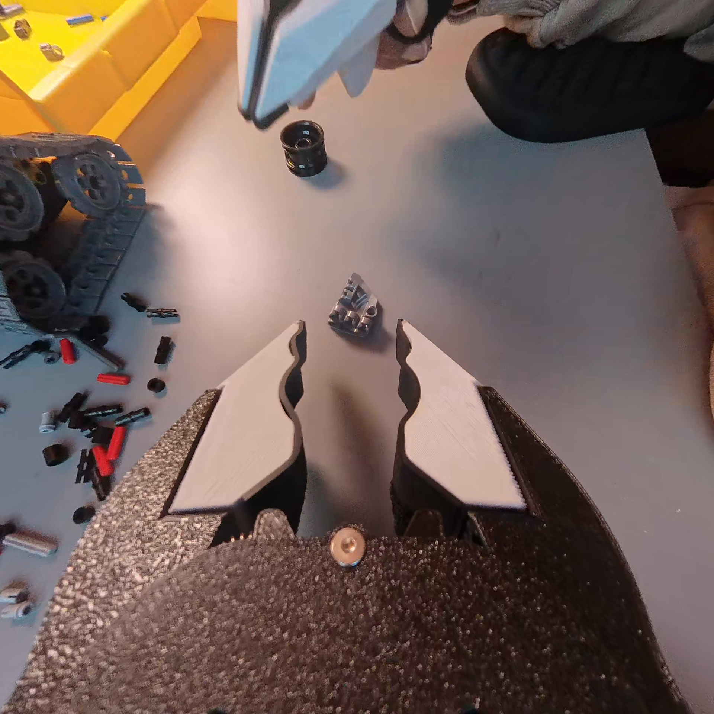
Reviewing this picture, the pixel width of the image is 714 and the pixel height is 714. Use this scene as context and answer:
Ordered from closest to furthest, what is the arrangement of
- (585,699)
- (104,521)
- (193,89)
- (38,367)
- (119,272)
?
(585,699)
(104,521)
(38,367)
(119,272)
(193,89)

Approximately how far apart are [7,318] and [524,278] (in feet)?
0.901

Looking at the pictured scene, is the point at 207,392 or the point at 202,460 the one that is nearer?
the point at 202,460

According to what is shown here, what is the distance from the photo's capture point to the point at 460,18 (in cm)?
19.2

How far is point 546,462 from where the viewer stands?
0.072 meters

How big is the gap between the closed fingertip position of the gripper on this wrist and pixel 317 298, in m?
0.045

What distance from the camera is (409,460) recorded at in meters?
0.072

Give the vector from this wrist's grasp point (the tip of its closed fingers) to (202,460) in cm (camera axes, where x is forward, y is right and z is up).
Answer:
(-8.1, -3.7, -3.9)

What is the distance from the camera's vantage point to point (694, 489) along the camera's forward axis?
14.0 centimetres

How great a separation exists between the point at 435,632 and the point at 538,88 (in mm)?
316

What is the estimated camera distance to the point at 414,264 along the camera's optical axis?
191 millimetres

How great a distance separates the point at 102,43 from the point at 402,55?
0.648 feet

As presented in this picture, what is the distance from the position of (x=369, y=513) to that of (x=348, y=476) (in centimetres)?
1.9

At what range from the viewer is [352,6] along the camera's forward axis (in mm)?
100

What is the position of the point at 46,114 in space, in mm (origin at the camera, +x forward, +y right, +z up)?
(179, -186, 145)

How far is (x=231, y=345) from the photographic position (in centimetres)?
17.4

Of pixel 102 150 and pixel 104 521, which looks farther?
pixel 102 150

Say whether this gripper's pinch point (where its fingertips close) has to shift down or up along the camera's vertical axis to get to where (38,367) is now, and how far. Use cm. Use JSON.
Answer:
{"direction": "down", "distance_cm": 2.0}

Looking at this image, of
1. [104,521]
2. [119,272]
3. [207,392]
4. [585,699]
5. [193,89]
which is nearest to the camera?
[585,699]

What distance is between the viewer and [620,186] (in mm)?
208

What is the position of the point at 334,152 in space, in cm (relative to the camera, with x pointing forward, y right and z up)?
(22.9, -1.7, 15.6)

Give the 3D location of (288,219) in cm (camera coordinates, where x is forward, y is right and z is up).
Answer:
(20.6, -4.7, 9.4)

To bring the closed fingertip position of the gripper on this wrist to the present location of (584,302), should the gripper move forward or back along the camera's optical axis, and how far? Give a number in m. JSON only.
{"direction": "forward", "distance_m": 0.025}

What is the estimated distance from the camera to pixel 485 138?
22.9 centimetres

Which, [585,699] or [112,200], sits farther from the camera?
[112,200]

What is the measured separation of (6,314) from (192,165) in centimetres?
15.7

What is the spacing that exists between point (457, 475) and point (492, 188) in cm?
21.7
